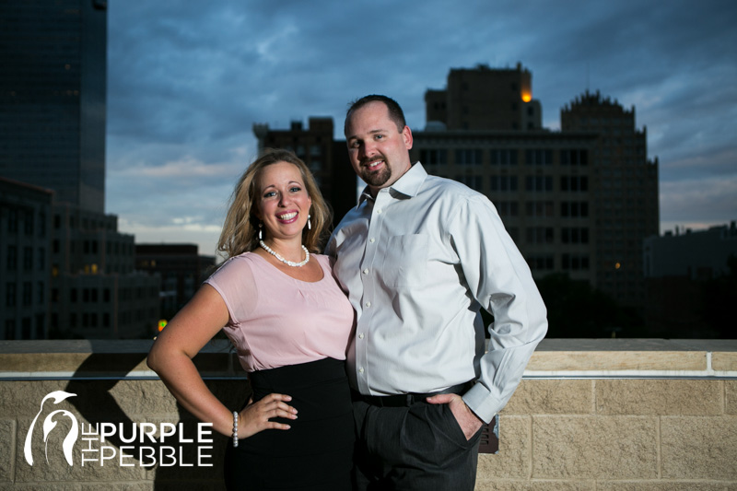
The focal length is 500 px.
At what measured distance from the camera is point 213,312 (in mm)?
1834

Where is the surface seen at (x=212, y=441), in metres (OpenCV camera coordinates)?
(-0.76, 0.96, 2.46)

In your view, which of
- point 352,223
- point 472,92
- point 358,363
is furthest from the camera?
point 472,92

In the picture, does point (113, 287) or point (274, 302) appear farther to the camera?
point (113, 287)

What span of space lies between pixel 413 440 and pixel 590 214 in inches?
2299

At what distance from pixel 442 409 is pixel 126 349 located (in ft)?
5.33

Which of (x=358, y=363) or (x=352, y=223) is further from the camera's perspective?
(x=352, y=223)

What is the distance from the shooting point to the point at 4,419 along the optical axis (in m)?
2.43

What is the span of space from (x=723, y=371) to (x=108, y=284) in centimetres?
6674

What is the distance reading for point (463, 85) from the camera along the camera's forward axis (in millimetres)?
64188

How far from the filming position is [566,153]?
54.7 m

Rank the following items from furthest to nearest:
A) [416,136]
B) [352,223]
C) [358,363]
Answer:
1. [416,136]
2. [352,223]
3. [358,363]

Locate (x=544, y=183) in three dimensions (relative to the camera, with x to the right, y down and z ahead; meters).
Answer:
(19.32, -6.76, 55.06)

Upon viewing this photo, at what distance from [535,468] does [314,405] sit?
3.88 ft

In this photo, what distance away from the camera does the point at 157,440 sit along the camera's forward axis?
2.44 meters

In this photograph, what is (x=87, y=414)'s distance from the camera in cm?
244

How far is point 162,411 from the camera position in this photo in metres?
2.44

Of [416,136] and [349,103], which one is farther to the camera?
[416,136]

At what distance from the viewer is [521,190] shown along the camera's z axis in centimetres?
5534

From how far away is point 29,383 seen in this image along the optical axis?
7.95ft

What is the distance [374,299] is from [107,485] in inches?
65.6

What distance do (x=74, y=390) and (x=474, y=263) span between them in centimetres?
200

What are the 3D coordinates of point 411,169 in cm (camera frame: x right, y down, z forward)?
(18, -32, 211)
